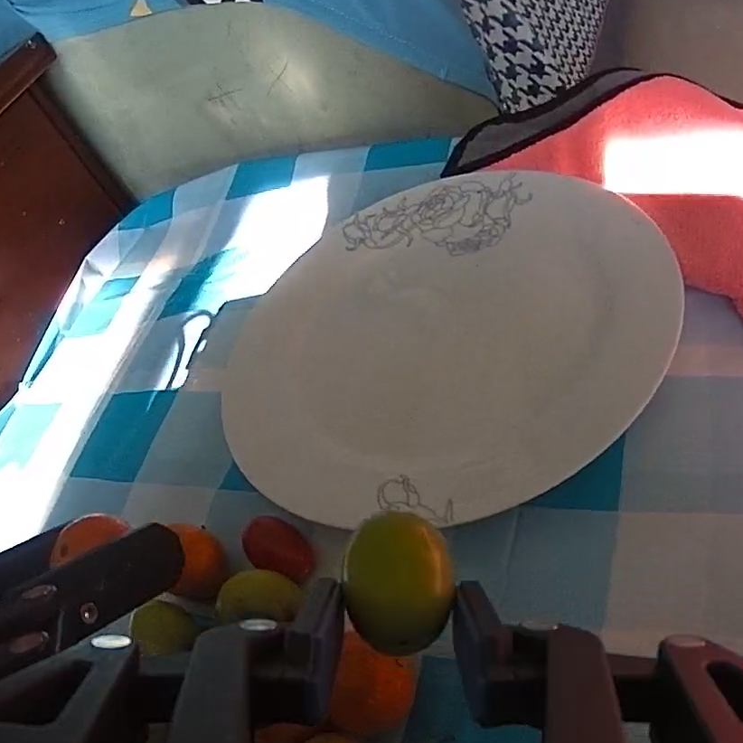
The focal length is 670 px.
Depth-wise, which is further back, the white plate or the green fruit at [395, 562]?
A. the white plate B. the green fruit
A

Measure the width of the green fruit at [395, 562] from the image.
0.9 inches.

